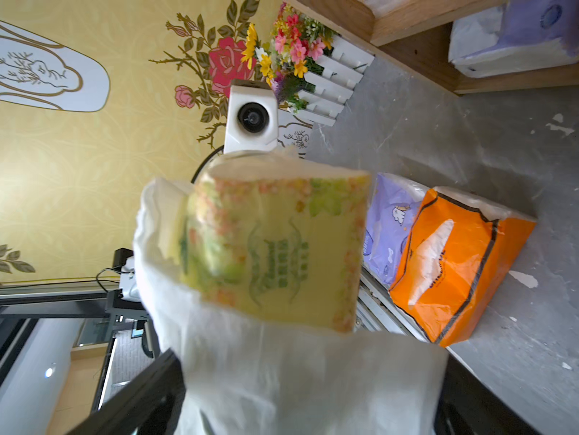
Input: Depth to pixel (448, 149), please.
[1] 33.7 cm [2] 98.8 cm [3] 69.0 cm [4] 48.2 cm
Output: 1
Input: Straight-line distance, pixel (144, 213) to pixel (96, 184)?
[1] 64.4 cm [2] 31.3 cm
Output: 1
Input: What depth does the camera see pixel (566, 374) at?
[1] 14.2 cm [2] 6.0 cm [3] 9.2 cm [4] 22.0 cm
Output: 4
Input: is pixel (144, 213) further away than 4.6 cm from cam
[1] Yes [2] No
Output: 1
